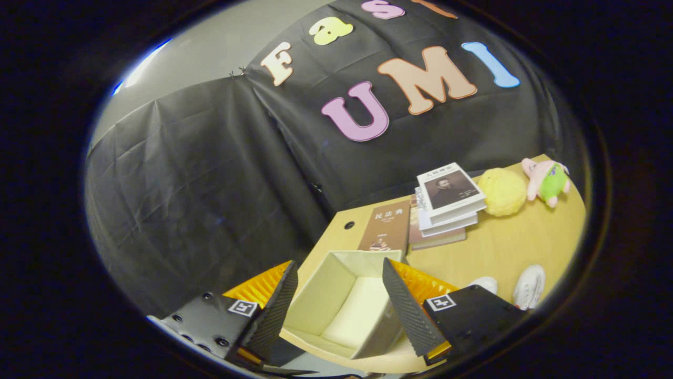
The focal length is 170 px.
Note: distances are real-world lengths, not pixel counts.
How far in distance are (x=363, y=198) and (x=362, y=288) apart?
696mm

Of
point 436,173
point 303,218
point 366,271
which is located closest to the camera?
point 366,271

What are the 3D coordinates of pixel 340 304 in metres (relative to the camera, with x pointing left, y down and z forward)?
(0.000, 0.336, 0.382)

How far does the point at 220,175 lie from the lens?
0.702m

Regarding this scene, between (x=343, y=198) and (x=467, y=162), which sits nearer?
(x=467, y=162)

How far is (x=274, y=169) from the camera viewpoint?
0.936m

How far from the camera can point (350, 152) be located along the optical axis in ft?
3.035

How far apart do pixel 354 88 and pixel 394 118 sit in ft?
0.850

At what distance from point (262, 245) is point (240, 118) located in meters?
0.865

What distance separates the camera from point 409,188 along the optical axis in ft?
2.908

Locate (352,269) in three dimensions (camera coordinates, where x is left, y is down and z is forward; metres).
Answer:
(-0.033, 0.231, 0.434)

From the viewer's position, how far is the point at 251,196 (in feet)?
2.626

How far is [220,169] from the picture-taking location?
0.703 m

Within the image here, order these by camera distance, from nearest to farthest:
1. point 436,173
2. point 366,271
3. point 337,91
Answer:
point 366,271 < point 436,173 < point 337,91

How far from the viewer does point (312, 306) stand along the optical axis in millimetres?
317

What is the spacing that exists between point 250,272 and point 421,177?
2.923 ft

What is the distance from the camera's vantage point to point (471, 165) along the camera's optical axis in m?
0.638

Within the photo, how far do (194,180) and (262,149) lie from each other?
45.5 centimetres

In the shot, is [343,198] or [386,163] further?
[343,198]

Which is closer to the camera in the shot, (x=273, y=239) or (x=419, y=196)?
(x=419, y=196)

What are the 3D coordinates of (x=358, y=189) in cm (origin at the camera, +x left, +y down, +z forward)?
(-10.8, -4.5, 103.6)

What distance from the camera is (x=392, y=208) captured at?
66.2cm

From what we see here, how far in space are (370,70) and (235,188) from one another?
0.923 m
